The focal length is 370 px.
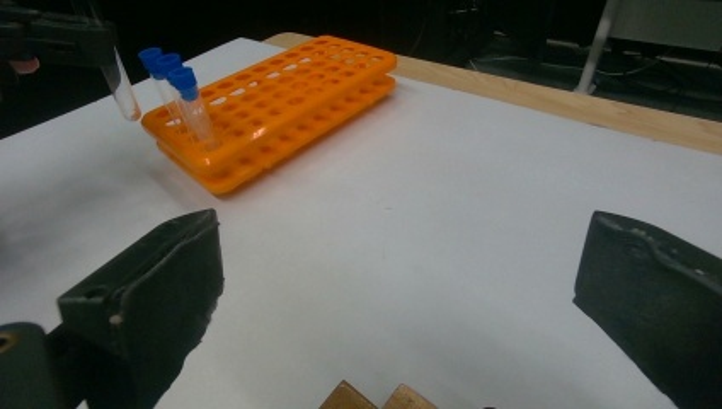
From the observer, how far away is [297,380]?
8.09 inches

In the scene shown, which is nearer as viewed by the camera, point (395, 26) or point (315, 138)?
point (315, 138)

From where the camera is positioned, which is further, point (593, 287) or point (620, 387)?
point (620, 387)

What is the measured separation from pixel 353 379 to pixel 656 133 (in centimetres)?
37.9

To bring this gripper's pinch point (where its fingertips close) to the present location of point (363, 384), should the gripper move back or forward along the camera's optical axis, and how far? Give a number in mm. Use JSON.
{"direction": "forward", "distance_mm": 89}

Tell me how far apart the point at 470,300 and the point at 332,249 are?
10.2 centimetres

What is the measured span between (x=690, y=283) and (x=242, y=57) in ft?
1.95

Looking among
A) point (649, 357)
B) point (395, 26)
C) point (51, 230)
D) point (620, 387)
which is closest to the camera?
point (649, 357)

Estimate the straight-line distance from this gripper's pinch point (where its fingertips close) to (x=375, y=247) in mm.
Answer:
160

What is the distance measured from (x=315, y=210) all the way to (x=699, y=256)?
0.26 m

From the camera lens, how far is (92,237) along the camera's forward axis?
0.994 feet

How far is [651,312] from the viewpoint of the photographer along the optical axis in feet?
0.23

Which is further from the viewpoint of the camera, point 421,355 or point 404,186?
point 404,186

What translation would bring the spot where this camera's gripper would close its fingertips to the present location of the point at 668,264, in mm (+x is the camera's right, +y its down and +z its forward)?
(46, 4, -47)

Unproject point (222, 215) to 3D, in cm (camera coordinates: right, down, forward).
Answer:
(-11.5, 1.0, 30.9)

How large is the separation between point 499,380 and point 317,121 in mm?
266

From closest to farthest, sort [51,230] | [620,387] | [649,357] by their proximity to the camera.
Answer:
1. [649,357]
2. [620,387]
3. [51,230]

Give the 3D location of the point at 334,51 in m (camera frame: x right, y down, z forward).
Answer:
(-0.029, -0.173, 0.421)

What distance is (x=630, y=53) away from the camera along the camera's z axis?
1.71 meters

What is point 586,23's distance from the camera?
67.84 inches

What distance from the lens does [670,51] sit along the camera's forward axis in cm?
161.7

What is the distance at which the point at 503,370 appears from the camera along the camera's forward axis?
0.20m

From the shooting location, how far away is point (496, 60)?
186.9 centimetres

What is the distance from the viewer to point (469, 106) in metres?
0.40

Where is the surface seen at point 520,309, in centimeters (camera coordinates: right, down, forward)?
(9.7, 6.4, 22.5)

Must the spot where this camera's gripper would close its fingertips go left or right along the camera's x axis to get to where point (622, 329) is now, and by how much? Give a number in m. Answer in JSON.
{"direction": "right", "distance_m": 0.045}

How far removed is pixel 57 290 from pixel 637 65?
2.12 m
